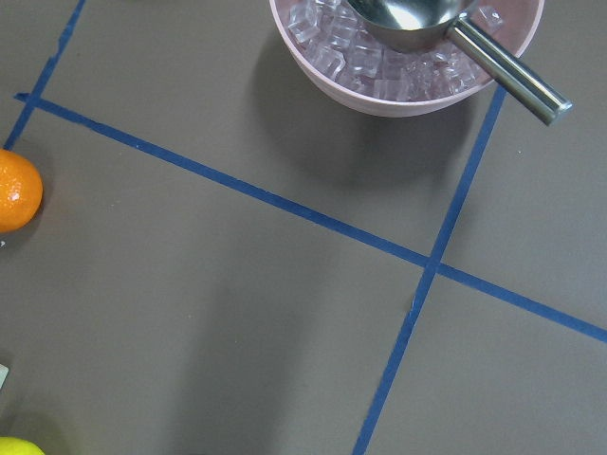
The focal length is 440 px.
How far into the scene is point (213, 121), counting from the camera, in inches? About 15.9 inches.
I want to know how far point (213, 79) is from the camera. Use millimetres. About 409 millimetres.
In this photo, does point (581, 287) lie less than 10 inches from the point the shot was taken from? No.
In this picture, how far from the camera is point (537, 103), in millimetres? About 276 millimetres.
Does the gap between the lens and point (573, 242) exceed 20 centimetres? Yes.
